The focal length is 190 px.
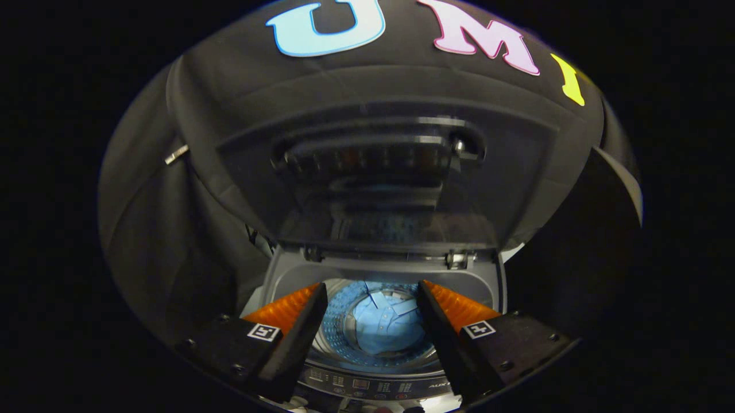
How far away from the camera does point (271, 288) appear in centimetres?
23.1

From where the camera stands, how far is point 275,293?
0.226 m
